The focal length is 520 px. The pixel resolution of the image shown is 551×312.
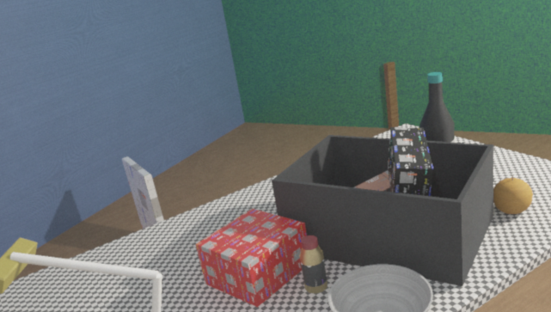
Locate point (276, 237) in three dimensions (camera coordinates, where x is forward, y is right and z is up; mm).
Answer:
(989, 2, -156)

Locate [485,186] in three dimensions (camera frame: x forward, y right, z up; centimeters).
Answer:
(100.8, 41.4, -6.1)

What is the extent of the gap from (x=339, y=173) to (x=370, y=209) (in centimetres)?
32.2

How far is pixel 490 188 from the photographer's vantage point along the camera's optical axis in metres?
1.055

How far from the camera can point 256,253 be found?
3.114 feet

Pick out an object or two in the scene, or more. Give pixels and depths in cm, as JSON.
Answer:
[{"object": "bowl", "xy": [381, 299], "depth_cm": 90.8}, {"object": "box", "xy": [252, 255], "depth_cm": 94.3}, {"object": "bottle", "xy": [313, 266], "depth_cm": 94.2}]

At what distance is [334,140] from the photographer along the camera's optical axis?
1241 millimetres

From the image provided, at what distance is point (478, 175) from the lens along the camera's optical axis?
0.946 m

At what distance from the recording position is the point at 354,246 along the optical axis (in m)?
1.009

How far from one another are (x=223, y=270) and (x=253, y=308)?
0.091m

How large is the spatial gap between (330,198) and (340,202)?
0.022 metres

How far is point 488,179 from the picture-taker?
1031mm

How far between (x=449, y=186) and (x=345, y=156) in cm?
25.2

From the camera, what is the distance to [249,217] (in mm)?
1085

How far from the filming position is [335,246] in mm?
1035
